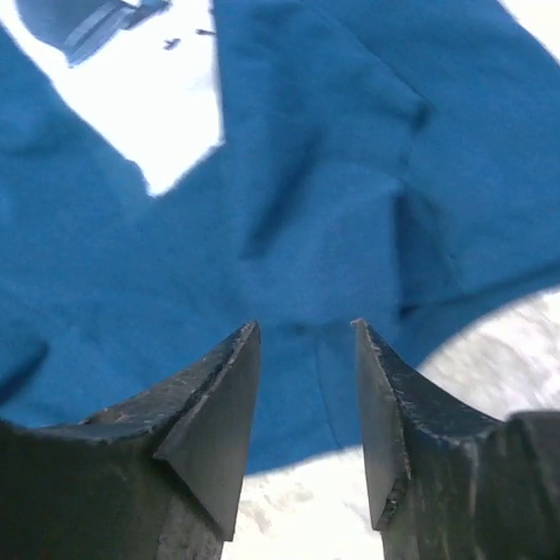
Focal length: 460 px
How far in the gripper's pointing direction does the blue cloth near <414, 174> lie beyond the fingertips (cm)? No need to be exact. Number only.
10
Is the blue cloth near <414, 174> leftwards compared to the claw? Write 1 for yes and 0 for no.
0
